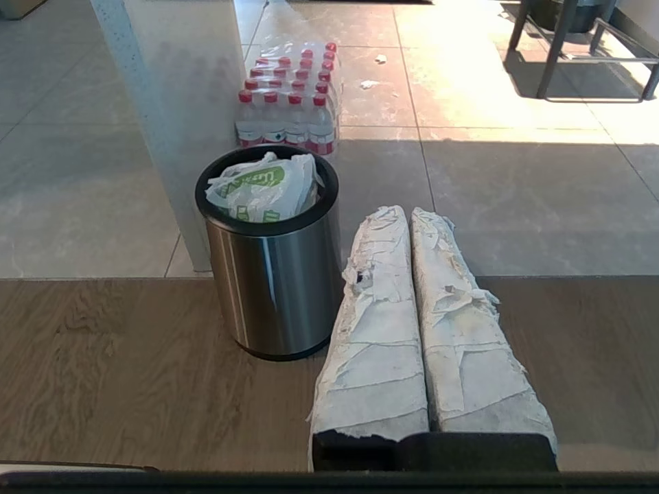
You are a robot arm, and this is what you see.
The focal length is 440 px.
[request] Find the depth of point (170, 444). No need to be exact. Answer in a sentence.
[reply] Relative to the camera, point (170, 444) sits at a depth of 29 inches.
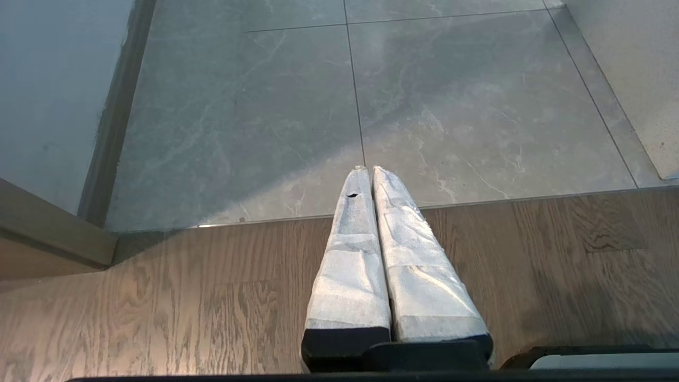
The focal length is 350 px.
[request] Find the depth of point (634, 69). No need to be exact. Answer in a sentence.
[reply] Relative to the camera, point (634, 69) sits at a depth of 32 inches.
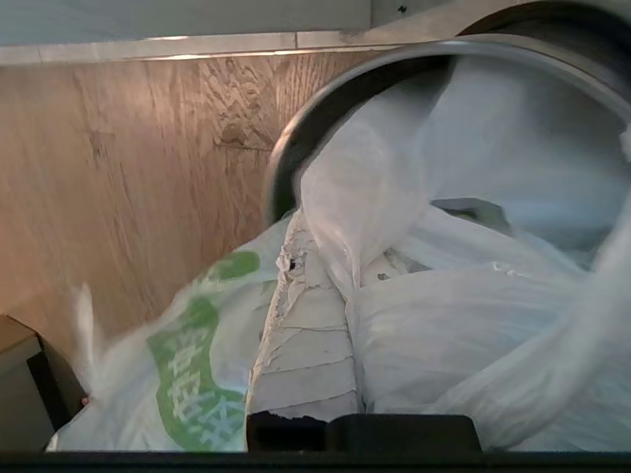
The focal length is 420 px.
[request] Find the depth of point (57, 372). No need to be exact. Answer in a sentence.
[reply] Relative to the camera, point (57, 372) sits at a depth of 61 inches.
